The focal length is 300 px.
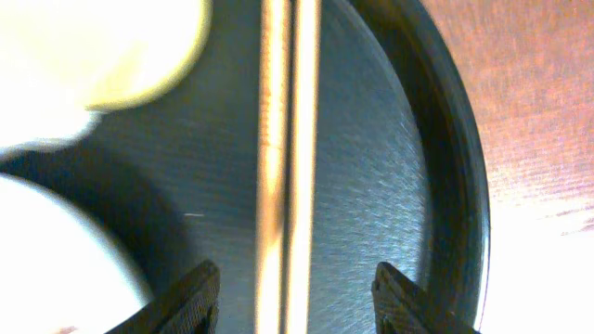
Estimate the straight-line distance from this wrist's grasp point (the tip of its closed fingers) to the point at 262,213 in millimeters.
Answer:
52

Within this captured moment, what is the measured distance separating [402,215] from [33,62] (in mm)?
194

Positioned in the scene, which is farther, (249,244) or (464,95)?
(249,244)

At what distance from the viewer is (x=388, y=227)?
5.59 inches

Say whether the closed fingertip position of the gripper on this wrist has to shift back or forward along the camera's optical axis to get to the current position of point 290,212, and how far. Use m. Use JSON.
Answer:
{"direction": "forward", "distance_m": 0.047}

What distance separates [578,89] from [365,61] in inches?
4.10

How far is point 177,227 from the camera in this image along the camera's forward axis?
14.9 centimetres

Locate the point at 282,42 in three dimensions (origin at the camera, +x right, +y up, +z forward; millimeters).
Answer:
(-5, 58, 142)

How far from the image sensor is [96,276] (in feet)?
0.477

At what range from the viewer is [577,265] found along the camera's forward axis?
0.141m

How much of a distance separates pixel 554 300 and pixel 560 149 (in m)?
0.071

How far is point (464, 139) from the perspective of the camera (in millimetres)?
124

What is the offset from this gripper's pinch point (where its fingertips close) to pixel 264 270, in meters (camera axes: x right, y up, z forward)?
(-0.014, -0.015, 0.048)

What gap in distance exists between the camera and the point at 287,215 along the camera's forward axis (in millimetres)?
142

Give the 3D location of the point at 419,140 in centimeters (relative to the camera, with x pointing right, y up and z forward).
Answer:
(5.9, 1.2, 14.2)

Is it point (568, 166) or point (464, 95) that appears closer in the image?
point (464, 95)

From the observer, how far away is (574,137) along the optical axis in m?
0.143

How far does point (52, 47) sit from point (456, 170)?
0.199 meters

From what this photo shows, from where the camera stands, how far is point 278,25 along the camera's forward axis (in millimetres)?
142

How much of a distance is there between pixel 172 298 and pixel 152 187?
95mm

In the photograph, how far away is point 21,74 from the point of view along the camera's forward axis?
0.478ft

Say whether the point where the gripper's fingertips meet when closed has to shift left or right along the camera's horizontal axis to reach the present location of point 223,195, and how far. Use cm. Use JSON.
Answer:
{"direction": "left", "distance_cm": 3.5}

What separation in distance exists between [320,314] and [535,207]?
4.54 inches

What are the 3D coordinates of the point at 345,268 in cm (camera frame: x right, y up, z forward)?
(2.4, -4.9, 14.3)
